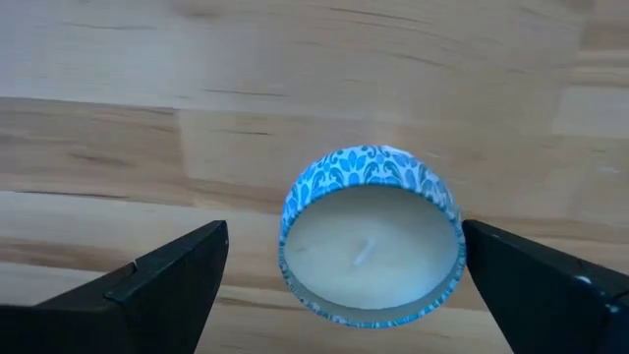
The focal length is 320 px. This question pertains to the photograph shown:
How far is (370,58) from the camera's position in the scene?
0.11 m

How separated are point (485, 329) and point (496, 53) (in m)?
0.13

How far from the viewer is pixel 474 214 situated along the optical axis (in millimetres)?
134

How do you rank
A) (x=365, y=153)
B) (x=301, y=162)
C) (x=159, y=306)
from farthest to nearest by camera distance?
(x=301, y=162)
(x=365, y=153)
(x=159, y=306)

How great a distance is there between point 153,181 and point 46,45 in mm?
63

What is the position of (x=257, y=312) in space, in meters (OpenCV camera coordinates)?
(-0.034, 0.072, 0.169)

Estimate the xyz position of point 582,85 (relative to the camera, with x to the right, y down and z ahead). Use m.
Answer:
(0.091, -0.032, 0.109)

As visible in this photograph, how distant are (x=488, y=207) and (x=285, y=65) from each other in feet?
0.33

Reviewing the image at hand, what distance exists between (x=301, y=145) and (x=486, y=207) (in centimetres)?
8.1

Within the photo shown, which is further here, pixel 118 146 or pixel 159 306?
pixel 118 146

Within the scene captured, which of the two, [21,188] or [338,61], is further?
[21,188]

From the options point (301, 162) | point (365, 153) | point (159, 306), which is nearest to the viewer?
point (159, 306)

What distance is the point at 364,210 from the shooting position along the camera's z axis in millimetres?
104

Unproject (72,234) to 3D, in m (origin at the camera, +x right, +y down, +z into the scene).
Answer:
(-0.125, 0.029, 0.157)

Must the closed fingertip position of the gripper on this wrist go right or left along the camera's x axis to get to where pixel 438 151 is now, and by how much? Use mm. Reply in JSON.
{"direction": "right", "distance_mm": 35}

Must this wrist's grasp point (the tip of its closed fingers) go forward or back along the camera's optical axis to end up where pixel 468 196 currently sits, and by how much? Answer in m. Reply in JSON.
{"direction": "forward", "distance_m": 0.021}

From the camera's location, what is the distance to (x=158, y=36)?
0.11 meters

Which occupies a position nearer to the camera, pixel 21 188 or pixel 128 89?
pixel 128 89

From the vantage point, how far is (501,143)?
12.0 cm

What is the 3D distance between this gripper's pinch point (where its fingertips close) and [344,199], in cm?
1.4

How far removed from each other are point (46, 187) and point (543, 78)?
212 mm

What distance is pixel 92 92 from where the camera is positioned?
0.12 m

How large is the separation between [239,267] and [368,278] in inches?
2.83

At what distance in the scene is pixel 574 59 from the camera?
0.10 m

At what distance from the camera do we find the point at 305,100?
0.391 feet

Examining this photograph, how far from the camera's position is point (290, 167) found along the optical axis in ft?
0.43

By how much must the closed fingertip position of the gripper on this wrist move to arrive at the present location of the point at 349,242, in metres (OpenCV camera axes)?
(-0.001, 0.004, 0.001)
